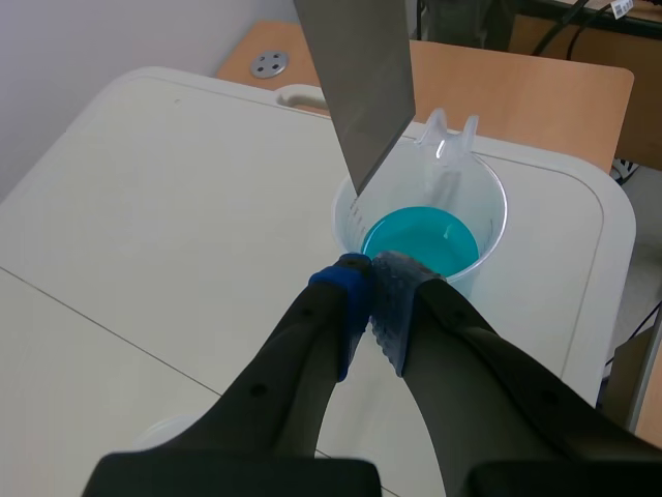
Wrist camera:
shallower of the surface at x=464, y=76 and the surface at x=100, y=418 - the surface at x=100, y=418
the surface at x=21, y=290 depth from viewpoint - 37.2 cm
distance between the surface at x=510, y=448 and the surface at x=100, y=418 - 32.8 cm
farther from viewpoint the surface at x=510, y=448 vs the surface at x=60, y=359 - the surface at x=60, y=359
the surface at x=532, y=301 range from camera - 27.3 cm
